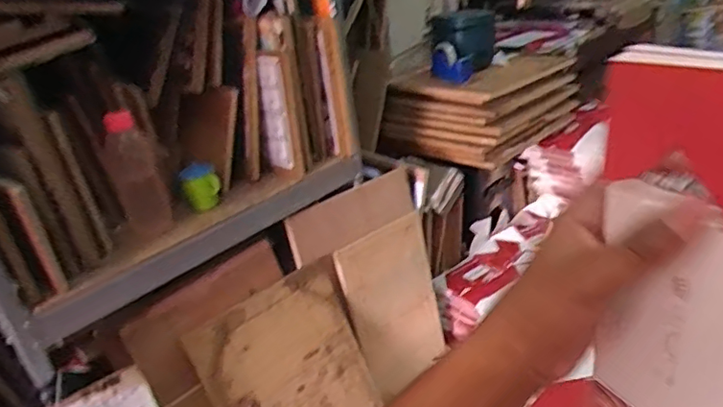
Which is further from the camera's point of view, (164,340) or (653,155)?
(164,340)

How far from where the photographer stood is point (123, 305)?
45.01 inches

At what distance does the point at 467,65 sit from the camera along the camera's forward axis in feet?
5.49

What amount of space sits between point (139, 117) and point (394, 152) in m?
0.95

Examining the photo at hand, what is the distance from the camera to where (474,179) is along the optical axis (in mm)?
1818

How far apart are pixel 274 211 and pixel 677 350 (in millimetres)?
1153

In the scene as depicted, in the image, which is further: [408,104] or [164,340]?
[408,104]

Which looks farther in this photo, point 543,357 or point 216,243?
point 216,243

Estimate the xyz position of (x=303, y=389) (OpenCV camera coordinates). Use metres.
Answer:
(-0.149, 0.475, 1.386)

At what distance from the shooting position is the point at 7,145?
3.627ft

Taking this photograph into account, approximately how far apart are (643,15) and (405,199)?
1.69 m

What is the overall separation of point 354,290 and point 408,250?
21.5 centimetres

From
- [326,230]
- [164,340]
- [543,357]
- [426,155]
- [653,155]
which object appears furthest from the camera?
[426,155]

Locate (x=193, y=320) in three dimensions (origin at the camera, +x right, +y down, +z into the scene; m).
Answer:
(-0.391, 0.270, 1.256)

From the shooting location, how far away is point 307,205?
4.690 feet

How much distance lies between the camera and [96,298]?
1.07 m

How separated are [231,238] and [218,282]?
0.435 feet

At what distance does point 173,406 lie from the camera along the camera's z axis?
124.9cm

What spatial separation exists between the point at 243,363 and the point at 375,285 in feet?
1.44

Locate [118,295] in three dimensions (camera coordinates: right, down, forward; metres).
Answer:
(-0.498, 0.188, 1.108)

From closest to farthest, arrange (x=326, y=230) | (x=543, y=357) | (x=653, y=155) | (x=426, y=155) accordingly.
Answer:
1. (x=653, y=155)
2. (x=543, y=357)
3. (x=326, y=230)
4. (x=426, y=155)

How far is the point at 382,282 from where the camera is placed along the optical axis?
5.157 ft

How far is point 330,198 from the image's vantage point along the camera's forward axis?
1480mm
